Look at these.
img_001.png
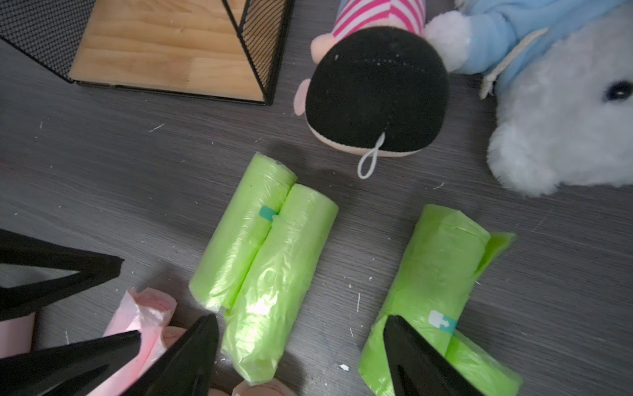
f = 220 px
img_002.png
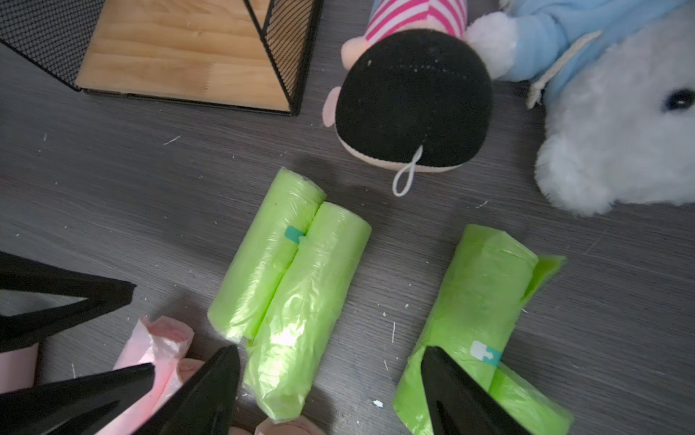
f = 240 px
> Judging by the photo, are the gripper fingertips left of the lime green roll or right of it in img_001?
left
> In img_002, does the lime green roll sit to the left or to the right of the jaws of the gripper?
right
